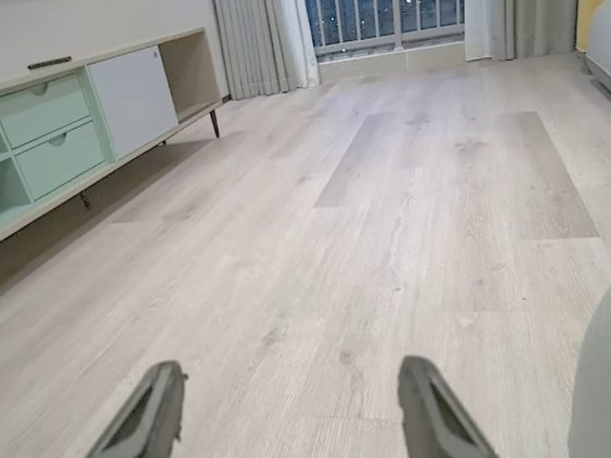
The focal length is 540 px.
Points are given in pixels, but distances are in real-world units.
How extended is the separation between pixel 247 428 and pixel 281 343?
0.222 metres

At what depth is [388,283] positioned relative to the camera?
3.736 ft

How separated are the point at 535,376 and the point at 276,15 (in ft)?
10.185

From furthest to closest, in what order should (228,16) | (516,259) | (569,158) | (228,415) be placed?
(228,16), (569,158), (516,259), (228,415)

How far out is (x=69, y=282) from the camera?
1.436m

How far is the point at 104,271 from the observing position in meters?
1.468

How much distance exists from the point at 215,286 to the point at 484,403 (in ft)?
2.284

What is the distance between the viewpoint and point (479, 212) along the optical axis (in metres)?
1.387

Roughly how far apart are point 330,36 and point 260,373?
3168 mm

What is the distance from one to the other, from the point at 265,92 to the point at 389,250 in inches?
102.11

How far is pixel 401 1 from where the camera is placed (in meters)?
3.558

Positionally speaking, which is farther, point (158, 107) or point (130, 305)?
point (158, 107)

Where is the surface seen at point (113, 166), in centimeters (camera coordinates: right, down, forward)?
(-65.6, -21.1, 185.2)

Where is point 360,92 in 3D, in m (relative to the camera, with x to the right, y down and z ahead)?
(0.309, -0.762, 3.169)

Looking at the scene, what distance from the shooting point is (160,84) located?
2.172 metres

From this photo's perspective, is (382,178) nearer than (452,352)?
No

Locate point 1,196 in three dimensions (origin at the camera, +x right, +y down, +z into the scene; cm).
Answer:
(-86.2, -9.1, 151.3)

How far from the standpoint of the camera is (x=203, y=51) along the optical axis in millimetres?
2582

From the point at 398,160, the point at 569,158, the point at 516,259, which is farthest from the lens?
the point at 398,160

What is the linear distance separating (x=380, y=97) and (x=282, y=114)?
52.4cm

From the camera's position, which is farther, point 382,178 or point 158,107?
point 158,107

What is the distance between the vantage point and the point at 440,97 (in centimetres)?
269.0

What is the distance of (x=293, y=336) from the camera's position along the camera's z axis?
3.330ft
